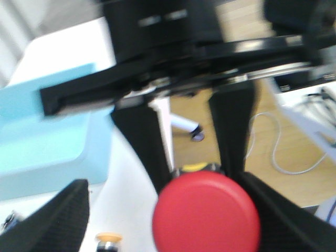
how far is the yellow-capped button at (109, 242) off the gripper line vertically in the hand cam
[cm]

18.8 down

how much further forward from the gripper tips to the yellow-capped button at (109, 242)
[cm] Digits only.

15.1

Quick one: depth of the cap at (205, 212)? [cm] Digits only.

8.7

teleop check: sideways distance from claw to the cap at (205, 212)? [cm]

1.3 to the right

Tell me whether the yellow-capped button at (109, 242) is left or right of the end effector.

left

